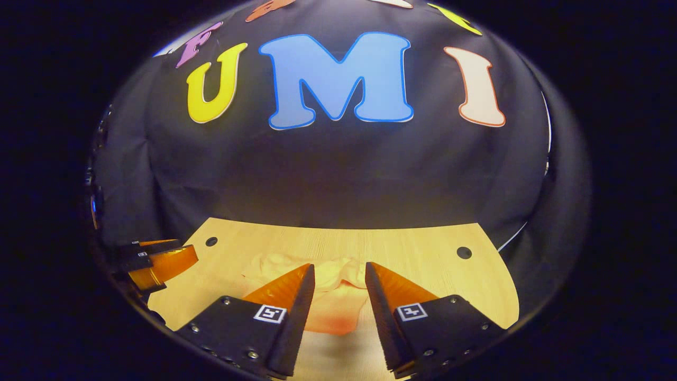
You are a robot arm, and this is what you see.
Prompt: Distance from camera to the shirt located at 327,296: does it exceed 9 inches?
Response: Yes.

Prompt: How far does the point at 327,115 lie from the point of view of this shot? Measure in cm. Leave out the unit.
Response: 34.9

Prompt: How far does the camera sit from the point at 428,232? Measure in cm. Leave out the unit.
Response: 49.4

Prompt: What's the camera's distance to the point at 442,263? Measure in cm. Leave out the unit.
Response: 37.8

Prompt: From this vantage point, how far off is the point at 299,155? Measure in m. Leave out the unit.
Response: 0.420

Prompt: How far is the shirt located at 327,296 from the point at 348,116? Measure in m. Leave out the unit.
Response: 0.460

